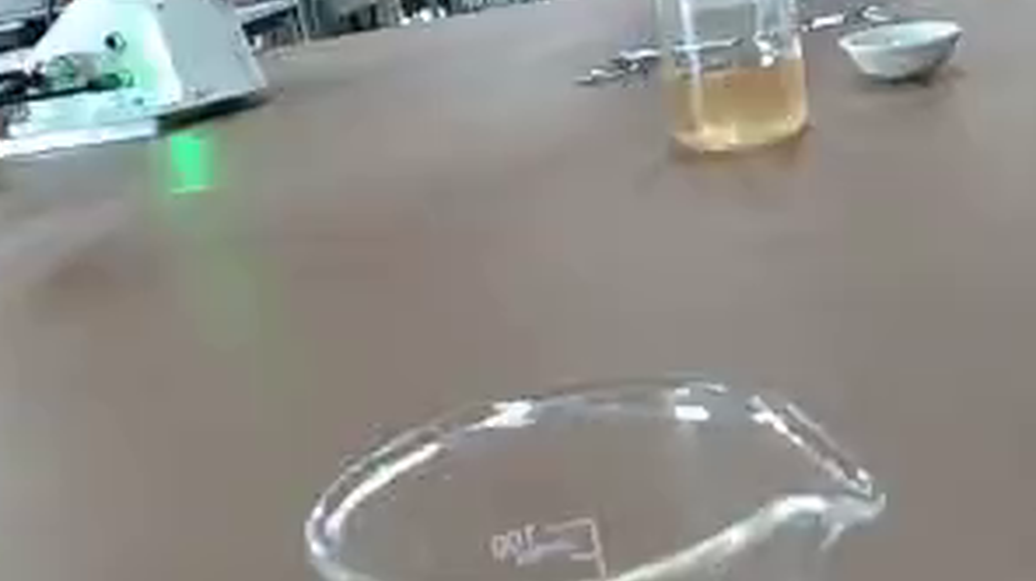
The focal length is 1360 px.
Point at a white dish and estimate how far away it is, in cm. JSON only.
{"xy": [904, 50], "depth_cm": 74.9}
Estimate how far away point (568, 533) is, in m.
0.186
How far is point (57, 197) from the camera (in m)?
0.883
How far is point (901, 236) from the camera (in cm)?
48.4
